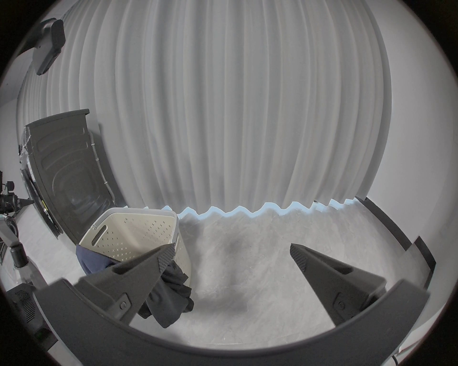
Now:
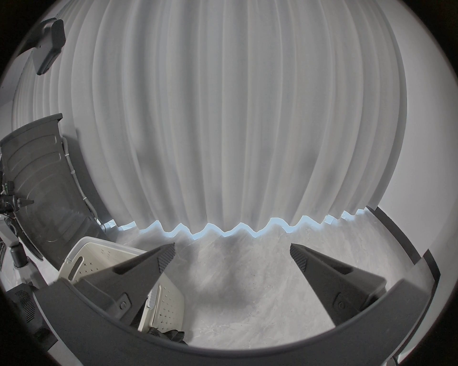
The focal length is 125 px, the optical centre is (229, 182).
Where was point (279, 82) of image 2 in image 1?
[266, 91]
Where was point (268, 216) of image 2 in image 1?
[263, 200]
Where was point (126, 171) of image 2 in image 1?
[144, 160]
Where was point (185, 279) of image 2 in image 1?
[193, 250]
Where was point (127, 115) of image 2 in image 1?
[147, 115]
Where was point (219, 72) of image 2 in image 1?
[222, 84]
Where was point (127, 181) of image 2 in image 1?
[144, 169]
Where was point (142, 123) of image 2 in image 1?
[162, 121]
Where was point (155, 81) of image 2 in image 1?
[172, 89]
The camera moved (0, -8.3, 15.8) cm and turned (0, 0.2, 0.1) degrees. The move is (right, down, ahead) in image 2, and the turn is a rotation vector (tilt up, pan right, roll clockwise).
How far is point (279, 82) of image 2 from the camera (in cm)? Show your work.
Same point in image 1: (266, 91)
Lens distortion: too large to triangulate
Depth by eye ≈ 35.9 cm
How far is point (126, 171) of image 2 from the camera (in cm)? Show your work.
Same point in image 1: (144, 160)
Lens distortion: too large to triangulate
Depth by eye ≈ 56.6 cm
